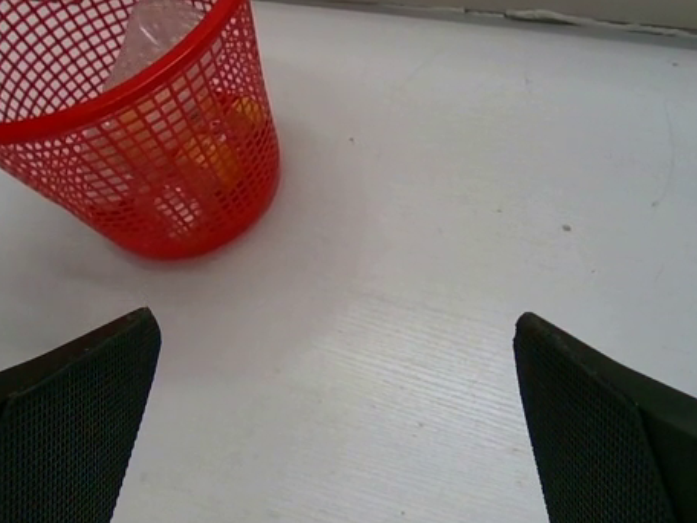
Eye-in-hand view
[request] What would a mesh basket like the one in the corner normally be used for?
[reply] Holding trash or small items
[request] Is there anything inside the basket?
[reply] Yes, there are some items inside it.
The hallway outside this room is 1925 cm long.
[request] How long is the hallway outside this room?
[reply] 1925 cm
[request] Estimate the distance from the camera to the spot at pixel (525, 227). Use mm. Reply in plain English.
[reply] The range from the camera to the spot at pixel (525, 227) is 483 millimeters.
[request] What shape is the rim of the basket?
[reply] The rim of the basket is round.
[request] In this picture, how far from the camera is the bin seen at (69, 113) in mm? Reply in plain English.
[reply] The distance between the lens and the bin seen at (69, 113) is 324 millimeters.
[request] How far off is the spot at pixel (194, 456) from whoever took this picture in mm? Reply in plain English.
[reply] The z-distance from the camera to the spot at pixel (194, 456) is 438 millimeters.
[request] How far is the spot at pixel (569, 522) from me, looking through this camera in mm? Reply in plain English.
[reply] Judging by eye, the spot at pixel (569, 522) is 110 millimeters from the camera.
